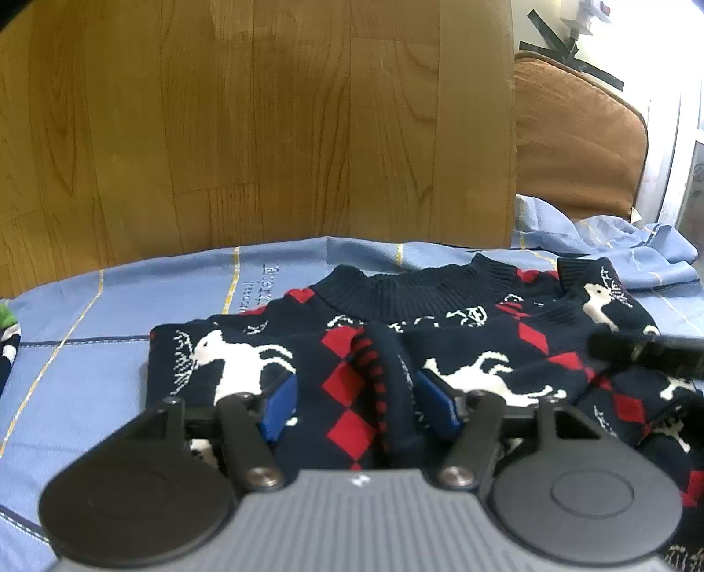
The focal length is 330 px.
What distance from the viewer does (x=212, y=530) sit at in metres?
0.04

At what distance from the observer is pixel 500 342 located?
0.17 metres

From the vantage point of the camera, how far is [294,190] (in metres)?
0.30

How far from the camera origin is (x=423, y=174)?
12.12 inches

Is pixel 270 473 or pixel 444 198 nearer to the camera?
pixel 270 473

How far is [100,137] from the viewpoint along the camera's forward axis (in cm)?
21.4

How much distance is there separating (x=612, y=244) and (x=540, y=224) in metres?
0.12

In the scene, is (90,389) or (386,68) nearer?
(90,389)

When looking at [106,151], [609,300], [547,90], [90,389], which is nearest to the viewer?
[90,389]

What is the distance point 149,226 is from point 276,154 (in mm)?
149

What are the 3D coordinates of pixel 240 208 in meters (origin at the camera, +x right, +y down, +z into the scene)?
(-0.114, -0.092, 0.295)

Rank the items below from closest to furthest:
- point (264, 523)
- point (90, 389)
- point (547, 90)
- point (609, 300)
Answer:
point (264, 523) < point (90, 389) < point (609, 300) < point (547, 90)

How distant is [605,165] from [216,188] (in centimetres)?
49.5

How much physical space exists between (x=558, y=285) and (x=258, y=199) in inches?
11.08

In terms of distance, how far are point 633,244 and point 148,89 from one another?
586 millimetres

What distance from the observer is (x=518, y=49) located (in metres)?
0.25

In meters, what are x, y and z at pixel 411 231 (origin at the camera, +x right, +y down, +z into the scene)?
(0.056, -0.076, 0.338)

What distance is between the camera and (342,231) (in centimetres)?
32.8

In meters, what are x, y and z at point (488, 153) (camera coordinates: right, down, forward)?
(0.136, -0.157, 0.300)

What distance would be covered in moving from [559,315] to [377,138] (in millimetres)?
222

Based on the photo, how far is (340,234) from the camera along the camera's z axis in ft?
1.08

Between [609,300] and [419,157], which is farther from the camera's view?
[419,157]

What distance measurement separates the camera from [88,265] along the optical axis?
0.27 metres
